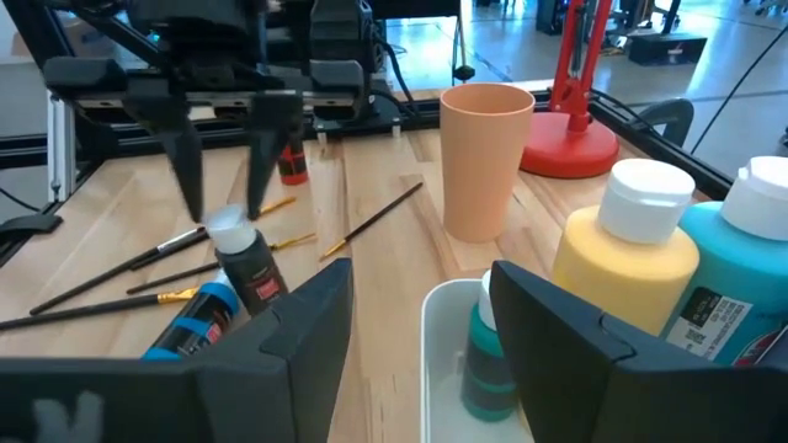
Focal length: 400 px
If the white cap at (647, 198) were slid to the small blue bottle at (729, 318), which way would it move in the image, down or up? down
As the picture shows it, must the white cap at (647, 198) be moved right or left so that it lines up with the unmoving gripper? left
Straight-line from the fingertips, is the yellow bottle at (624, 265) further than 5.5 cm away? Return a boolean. true
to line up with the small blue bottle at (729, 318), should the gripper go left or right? right
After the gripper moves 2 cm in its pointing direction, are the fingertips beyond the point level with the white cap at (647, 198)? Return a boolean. false
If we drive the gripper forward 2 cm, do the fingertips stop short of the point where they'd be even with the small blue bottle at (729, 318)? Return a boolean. true
